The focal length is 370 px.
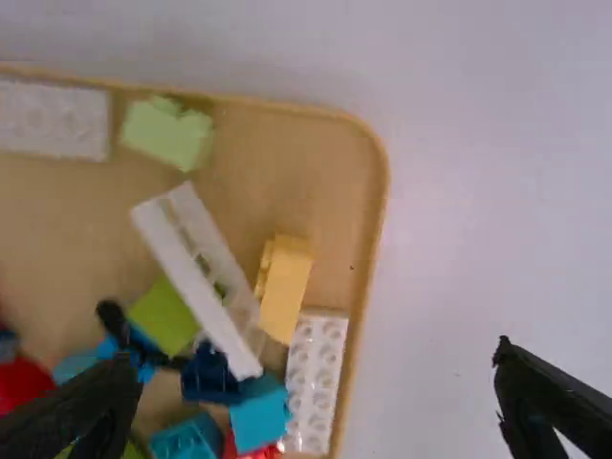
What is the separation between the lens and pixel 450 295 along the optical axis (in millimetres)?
226

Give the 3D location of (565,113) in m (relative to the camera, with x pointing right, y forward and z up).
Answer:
(0.136, 0.199, 0.065)

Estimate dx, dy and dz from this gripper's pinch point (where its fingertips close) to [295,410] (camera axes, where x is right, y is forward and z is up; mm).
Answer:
(-12, 133, -74)

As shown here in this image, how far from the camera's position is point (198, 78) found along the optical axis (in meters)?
0.188

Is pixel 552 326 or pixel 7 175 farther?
pixel 552 326

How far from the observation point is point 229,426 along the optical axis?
0.773 ft

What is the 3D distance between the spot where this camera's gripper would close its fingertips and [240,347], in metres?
0.097

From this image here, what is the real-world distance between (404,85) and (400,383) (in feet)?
0.597

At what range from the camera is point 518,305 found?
0.230 metres

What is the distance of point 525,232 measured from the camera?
21.7 cm

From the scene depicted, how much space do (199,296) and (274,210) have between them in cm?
6.1

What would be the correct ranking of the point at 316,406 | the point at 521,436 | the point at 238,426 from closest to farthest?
the point at 521,436 → the point at 238,426 → the point at 316,406

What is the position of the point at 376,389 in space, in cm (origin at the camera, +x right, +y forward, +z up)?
(4.0, 24.3, -10.2)

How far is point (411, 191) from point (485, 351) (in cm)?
11.7

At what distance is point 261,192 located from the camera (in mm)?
202

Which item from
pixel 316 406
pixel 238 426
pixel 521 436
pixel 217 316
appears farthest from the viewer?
pixel 316 406

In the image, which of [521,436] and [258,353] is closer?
[521,436]

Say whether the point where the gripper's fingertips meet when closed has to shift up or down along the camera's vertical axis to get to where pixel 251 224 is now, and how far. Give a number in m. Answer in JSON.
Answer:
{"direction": "up", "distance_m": 0.039}

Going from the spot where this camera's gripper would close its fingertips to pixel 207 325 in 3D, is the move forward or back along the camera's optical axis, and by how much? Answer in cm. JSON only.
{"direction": "forward", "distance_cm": 8.4}

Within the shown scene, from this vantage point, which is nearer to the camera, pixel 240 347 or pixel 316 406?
pixel 240 347

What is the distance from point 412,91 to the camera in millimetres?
194

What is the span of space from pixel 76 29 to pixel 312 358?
0.211m

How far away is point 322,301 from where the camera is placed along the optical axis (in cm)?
22.0

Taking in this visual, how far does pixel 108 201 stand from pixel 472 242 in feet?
0.674

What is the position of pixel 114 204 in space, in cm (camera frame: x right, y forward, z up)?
(-10.8, 20.0, 1.6)

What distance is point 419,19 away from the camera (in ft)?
0.606

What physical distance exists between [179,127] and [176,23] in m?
0.060
